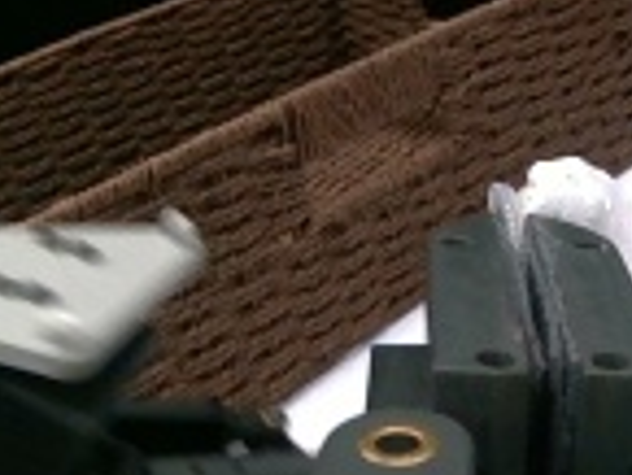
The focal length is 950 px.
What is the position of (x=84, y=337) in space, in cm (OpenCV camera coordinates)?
(-4.3, 1.9, 18.5)

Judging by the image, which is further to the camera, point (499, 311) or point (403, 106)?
point (403, 106)

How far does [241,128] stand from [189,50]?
28.0 cm

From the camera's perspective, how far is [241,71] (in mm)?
644

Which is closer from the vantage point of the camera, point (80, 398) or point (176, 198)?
point (80, 398)

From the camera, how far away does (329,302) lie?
1.323 ft

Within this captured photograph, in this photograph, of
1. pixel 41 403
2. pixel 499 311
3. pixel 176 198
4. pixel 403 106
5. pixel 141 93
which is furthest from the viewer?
pixel 141 93

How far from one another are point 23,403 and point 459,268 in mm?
114

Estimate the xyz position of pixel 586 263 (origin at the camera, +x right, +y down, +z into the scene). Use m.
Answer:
(0.029, 0.003, 0.097)

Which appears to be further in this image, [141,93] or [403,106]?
[141,93]

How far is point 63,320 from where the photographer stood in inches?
7.36

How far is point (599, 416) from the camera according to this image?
0.076 metres

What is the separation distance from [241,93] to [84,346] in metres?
0.476

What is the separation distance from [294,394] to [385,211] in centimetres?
8.7

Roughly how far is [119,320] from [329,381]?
223mm

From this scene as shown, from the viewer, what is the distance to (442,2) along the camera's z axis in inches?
23.85

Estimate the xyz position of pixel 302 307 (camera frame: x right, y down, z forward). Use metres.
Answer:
(-0.004, 0.029, 0.395)

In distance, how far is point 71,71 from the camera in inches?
22.98

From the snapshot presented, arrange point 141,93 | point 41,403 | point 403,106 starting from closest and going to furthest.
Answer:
point 41,403 → point 403,106 → point 141,93

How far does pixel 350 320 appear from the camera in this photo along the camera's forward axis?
41.3cm

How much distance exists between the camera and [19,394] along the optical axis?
187 millimetres

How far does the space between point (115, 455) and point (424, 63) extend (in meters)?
0.241

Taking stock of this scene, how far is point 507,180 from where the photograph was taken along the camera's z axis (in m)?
0.451
